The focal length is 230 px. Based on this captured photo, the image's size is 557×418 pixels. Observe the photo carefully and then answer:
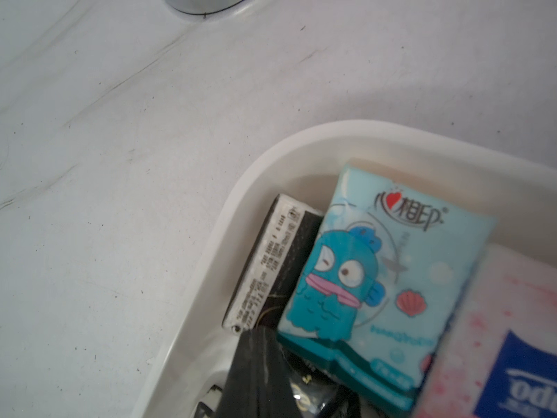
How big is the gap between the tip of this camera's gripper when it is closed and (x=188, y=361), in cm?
6.6

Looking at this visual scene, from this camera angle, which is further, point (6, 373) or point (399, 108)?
point (6, 373)

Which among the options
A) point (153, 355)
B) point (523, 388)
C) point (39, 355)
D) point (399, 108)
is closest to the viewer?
point (523, 388)

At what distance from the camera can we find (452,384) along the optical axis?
78mm

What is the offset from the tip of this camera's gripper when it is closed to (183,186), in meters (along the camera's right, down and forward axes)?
(-0.067, -0.067, 0.083)

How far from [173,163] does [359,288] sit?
0.534 feet

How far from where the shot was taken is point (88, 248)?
196 mm

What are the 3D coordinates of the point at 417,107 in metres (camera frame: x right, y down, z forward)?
(0.080, -0.055, 0.144)

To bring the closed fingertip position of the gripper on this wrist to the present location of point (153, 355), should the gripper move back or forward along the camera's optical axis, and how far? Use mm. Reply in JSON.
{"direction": "forward", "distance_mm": 72}

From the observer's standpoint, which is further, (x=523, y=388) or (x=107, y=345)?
(x=107, y=345)

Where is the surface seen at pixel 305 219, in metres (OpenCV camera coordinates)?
(0.010, 0.004, 0.092)

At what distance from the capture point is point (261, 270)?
9.3cm

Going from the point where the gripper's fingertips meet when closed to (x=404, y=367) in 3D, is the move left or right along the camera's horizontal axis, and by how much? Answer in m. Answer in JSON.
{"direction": "right", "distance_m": 0.049}

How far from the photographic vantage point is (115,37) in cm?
21.9

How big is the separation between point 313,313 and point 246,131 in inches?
4.99

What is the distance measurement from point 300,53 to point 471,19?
0.10 meters

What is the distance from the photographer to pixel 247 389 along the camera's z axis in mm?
63

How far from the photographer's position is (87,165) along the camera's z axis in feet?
0.68

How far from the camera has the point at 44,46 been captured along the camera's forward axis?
0.816 feet

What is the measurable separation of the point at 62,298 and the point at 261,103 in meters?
0.24

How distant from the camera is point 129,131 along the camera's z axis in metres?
0.20

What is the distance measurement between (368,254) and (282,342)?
4.4 cm

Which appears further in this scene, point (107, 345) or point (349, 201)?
point (107, 345)

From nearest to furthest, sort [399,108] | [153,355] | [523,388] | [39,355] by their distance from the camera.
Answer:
[523,388] → [399,108] → [153,355] → [39,355]

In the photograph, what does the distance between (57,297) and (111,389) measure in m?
0.10

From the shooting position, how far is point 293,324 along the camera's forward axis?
0.09 meters

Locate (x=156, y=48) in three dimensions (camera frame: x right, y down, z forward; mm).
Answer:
(-111, -135, 203)
